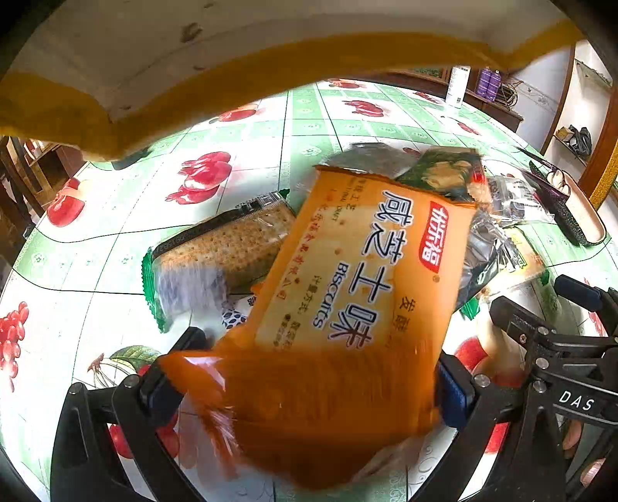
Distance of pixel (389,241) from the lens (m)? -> The camera is 0.084 metres from pixel (389,241).
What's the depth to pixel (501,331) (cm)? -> Estimated at 11.0 centimetres.
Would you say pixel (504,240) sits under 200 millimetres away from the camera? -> yep
